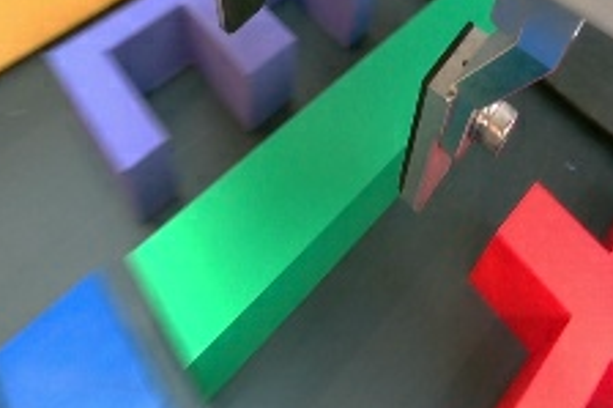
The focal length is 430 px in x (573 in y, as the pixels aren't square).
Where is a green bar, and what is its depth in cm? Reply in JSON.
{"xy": [231, 266], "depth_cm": 14.5}
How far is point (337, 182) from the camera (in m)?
0.16
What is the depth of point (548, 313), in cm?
16.0
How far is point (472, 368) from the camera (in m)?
0.17
